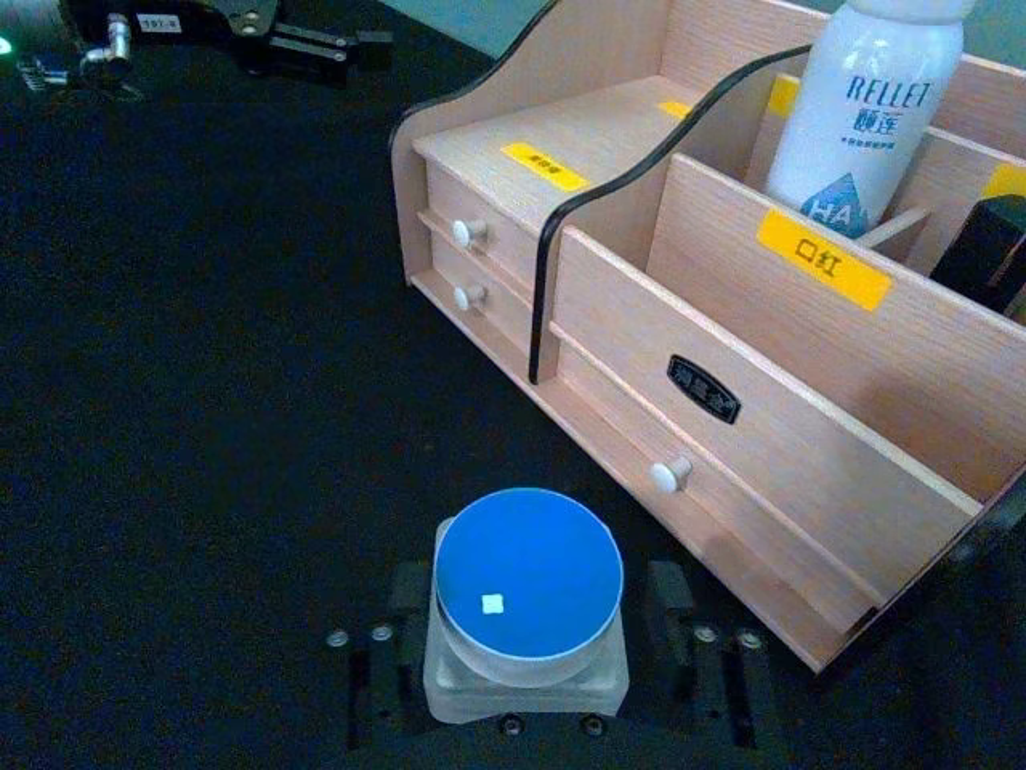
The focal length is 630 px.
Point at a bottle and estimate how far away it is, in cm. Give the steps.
Location: (885, 56)
Edge pixels: (806, 69), (927, 125)
Apparent size = √((927 − 806)² + (125 − 69)²) = 133 px
Actual size ≈ 4.3 cm
Distance from the camera = focal length × actual size ÷ apparent size = 630 × 4.3 ÷ 133 = 20.4 cm
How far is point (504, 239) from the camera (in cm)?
28.2
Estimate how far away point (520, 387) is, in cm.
30.6
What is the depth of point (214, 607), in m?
0.226
